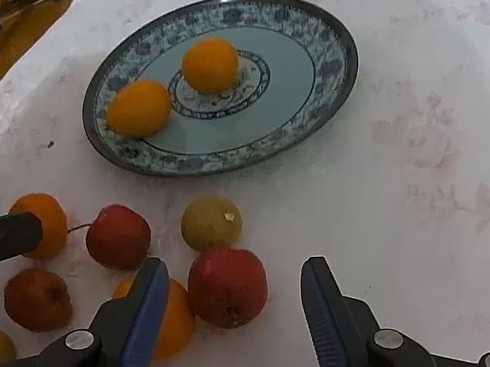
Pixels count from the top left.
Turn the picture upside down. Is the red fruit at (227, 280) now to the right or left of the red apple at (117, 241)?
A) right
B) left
B
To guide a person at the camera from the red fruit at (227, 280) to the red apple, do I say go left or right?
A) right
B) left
B
